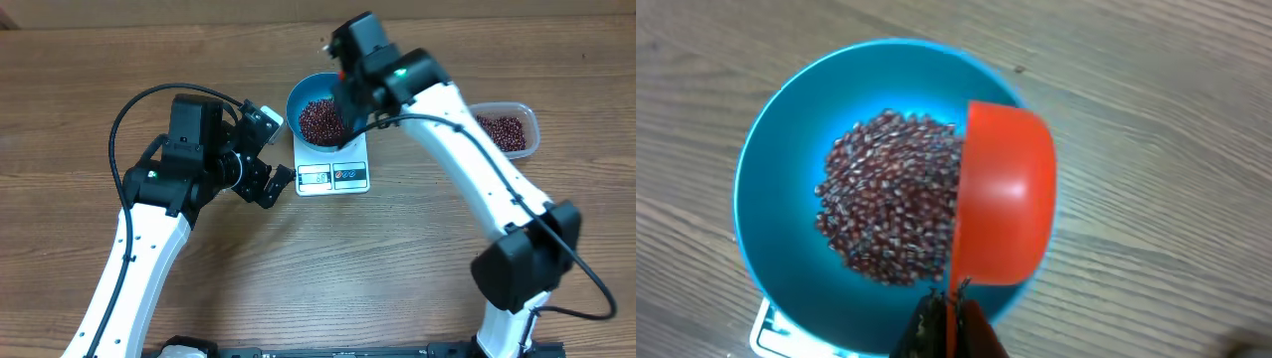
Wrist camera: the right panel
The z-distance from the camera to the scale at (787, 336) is 26 cm.
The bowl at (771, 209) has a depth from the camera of 21 cm.
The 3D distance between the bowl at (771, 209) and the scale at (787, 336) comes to 11 cm.
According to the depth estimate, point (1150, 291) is 29 cm from the camera.
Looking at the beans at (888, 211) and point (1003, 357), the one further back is the beans at (888, 211).
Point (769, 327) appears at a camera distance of 26 cm.
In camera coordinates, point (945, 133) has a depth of 25 cm.
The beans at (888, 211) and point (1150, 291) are 22 cm apart.
